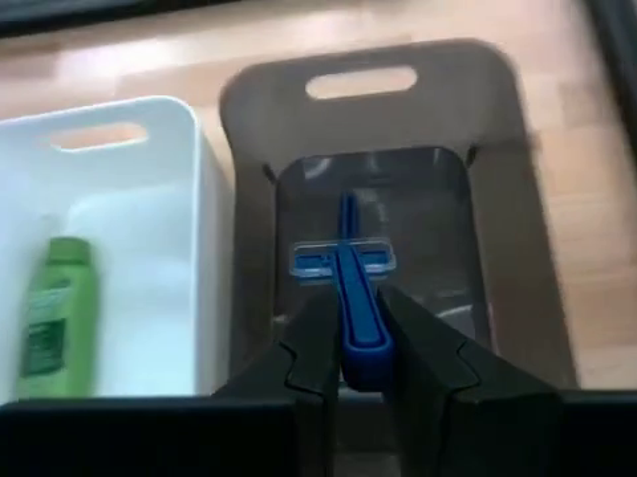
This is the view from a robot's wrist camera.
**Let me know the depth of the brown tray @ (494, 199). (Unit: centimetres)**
25.3 cm.

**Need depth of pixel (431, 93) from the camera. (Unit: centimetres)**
23.2 cm.

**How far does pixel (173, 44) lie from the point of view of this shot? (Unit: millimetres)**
334 mm.

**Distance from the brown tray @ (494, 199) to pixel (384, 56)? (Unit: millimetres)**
105 mm.

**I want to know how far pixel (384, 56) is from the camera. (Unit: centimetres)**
21.5 cm.

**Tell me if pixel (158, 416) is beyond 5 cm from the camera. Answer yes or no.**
No.

